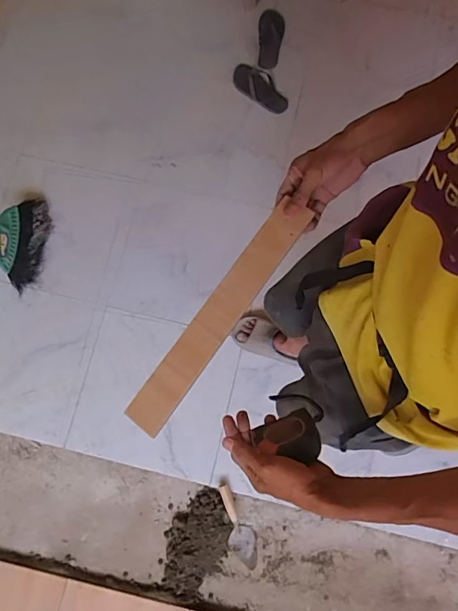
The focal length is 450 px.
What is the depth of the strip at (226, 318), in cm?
64.4
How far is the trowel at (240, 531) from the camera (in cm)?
150.2
